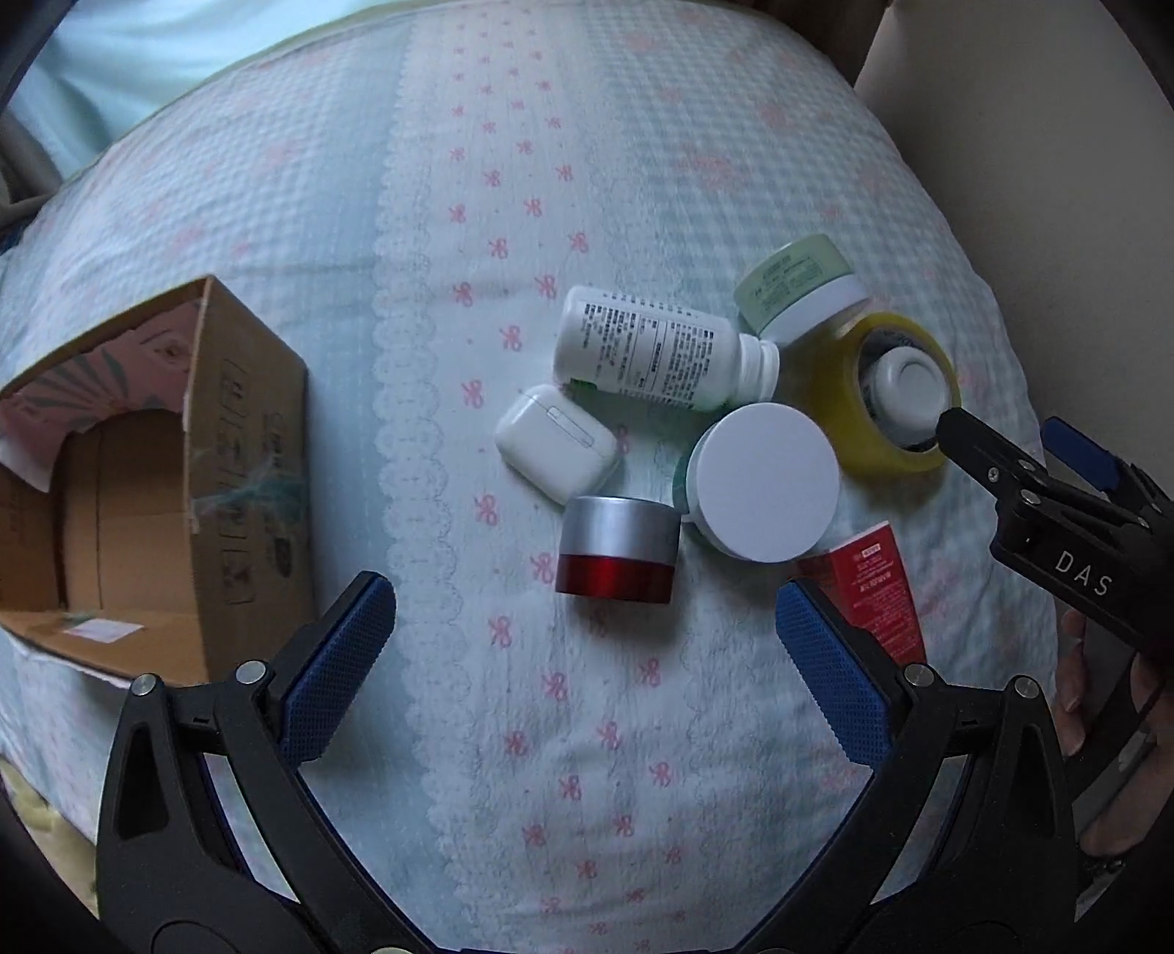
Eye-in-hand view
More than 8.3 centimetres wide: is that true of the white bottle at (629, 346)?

no

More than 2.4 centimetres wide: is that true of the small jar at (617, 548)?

yes

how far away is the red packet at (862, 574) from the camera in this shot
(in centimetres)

18.3 centimetres

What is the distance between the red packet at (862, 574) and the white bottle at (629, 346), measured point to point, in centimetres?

15.6 centimetres

